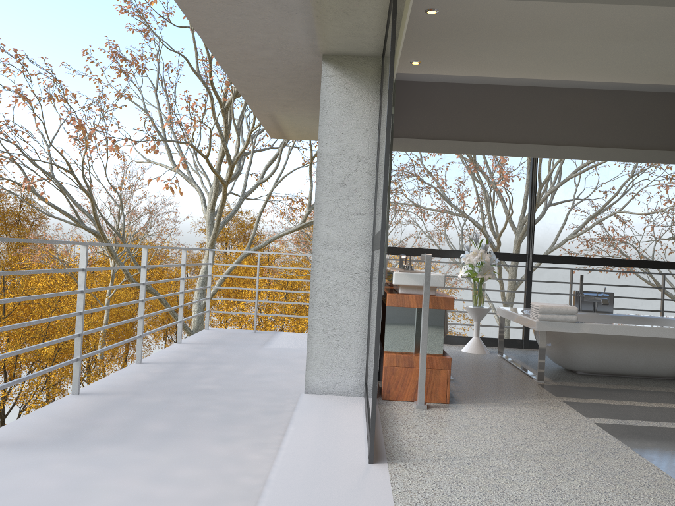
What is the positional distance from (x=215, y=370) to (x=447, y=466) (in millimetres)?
2365

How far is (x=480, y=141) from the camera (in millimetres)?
6675

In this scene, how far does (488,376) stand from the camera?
4.91 m

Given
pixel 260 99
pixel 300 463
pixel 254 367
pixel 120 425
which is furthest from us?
pixel 260 99

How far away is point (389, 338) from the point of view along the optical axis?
13.0ft

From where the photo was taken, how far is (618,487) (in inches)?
100

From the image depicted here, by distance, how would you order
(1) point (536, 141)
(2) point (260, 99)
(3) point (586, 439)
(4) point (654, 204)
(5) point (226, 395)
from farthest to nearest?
(4) point (654, 204)
(1) point (536, 141)
(2) point (260, 99)
(5) point (226, 395)
(3) point (586, 439)

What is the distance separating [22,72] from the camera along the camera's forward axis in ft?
36.8

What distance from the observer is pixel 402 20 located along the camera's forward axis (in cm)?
330

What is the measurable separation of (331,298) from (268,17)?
5.94 ft

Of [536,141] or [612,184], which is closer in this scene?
[536,141]

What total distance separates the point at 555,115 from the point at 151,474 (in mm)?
5888

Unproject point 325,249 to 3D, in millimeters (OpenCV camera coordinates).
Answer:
(-83, 15, 3966)

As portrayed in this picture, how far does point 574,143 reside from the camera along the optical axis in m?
6.65

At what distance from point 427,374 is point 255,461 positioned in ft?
5.22

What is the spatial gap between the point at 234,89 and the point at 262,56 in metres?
12.4

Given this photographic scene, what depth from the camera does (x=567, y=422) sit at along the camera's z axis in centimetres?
357

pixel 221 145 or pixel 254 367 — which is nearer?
pixel 254 367

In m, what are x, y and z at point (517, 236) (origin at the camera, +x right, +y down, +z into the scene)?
(5.81, -0.35, 18.92)

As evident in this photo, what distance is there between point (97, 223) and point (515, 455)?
43.6ft

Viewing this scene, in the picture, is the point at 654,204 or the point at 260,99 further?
the point at 654,204

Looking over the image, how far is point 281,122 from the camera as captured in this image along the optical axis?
6158 mm

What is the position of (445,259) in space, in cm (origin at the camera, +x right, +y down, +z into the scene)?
(153, 17, 823)
